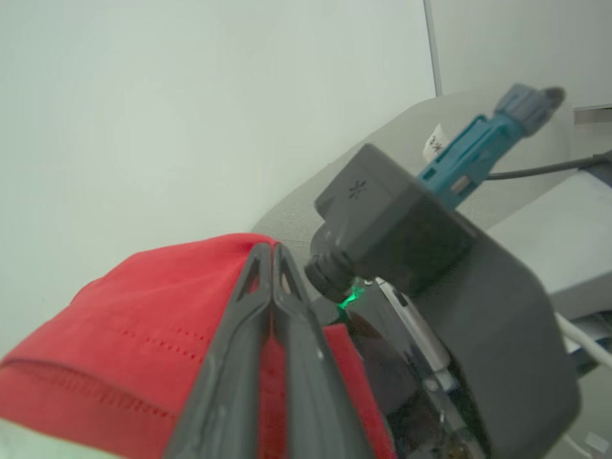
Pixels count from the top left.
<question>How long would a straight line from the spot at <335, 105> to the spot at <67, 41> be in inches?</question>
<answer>30.7</answer>
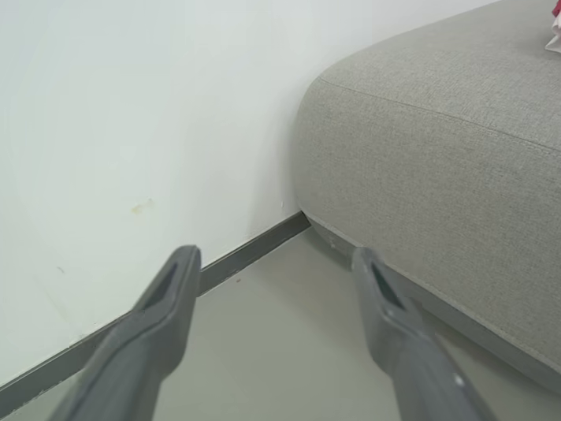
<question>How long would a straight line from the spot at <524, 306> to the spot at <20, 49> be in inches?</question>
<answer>22.1</answer>
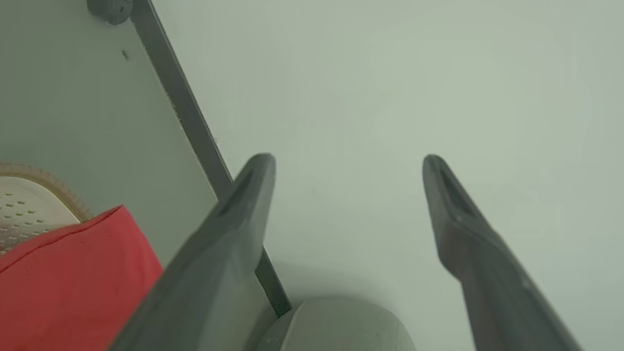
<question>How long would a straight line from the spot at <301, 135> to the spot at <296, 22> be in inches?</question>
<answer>7.6</answer>
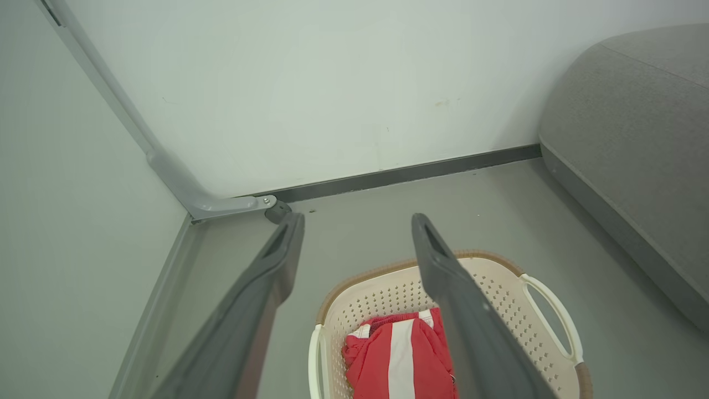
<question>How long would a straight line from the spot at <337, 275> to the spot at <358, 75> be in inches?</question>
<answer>15.9</answer>
